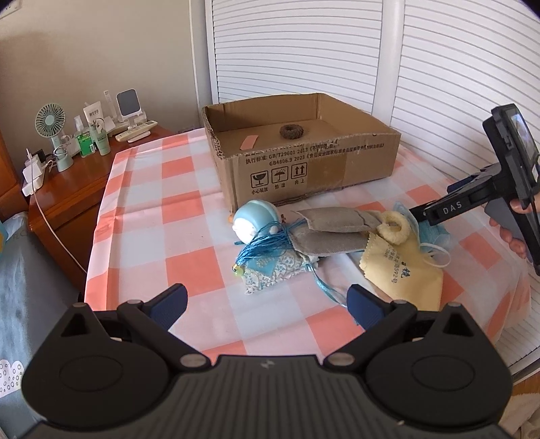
<question>I need to know which of the yellow cloth at pixel column 400, row 270 and the wooden nightstand at pixel column 70, row 196 is farther from the camera.
[a] the wooden nightstand
[b] the yellow cloth</question>
<answer>[a]</answer>
<question>I'm wondering how far the yellow cloth at pixel column 400, row 270 is from the cardboard box at pixel column 344, row 147.
[a] 4 cm
[b] 16 cm
[c] 8 cm</question>
<answer>[b]</answer>
<question>The light blue round toy at pixel column 255, row 214 length?
[a] 3 cm
[b] 5 cm
[c] 2 cm</question>
<answer>[b]</answer>
<question>The light blue round toy at pixel column 255, row 214 and the cardboard box at pixel column 344, row 147: which one is nearer to the camera?
[a] the light blue round toy
[b] the cardboard box</question>
<answer>[a]</answer>
